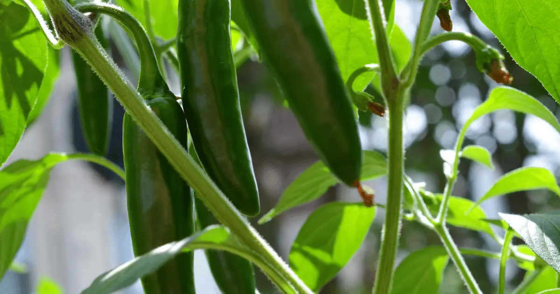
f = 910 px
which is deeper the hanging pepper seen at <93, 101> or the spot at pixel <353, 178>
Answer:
hanging pepper seen at <93, 101>
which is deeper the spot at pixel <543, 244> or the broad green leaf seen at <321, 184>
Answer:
broad green leaf seen at <321, 184>
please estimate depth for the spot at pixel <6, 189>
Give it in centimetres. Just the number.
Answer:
48.8
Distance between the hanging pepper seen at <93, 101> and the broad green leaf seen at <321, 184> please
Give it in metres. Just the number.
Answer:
0.138
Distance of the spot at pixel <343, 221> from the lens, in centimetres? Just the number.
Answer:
52.5
